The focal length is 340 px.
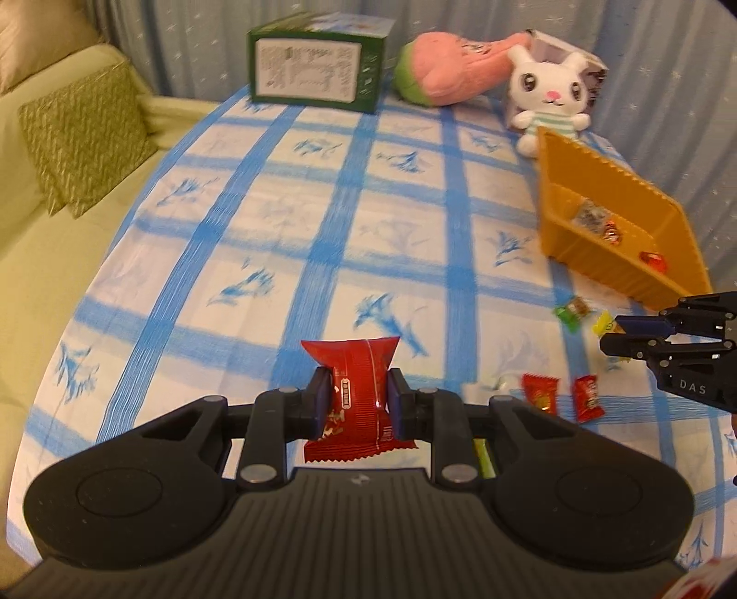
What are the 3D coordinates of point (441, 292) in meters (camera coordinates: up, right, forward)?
(-0.001, 0.069, 0.287)

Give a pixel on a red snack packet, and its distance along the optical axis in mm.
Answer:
(354, 392), 138 mm

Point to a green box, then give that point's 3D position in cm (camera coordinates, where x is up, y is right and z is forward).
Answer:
(318, 69), at (31.9, -6.0, 41.8)

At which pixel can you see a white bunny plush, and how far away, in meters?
(550,101), 0.382 meters

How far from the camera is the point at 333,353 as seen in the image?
153mm

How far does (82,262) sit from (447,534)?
97.7cm

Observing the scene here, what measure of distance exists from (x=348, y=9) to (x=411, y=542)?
2.959ft

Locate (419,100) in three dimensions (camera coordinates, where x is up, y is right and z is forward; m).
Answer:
(0.315, 0.098, 0.500)

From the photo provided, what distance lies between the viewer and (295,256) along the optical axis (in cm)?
29.4

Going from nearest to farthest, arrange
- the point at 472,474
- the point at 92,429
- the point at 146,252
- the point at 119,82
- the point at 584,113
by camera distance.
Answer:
the point at 472,474
the point at 92,429
the point at 146,252
the point at 584,113
the point at 119,82

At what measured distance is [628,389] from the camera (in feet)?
0.79

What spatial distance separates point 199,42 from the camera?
80.8 cm

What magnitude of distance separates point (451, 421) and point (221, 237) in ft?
0.91

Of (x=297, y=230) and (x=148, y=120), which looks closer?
(x=297, y=230)

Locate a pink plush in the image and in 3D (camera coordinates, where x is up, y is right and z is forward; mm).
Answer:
(452,64), at (352, 142, 435)

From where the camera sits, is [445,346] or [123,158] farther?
[123,158]

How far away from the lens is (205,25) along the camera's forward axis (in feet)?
2.48

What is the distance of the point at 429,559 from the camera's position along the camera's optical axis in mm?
39

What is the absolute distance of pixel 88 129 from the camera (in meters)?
0.68

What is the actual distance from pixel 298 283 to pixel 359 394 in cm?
15.7

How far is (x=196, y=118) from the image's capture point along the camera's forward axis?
850mm

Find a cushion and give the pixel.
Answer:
[78,138]
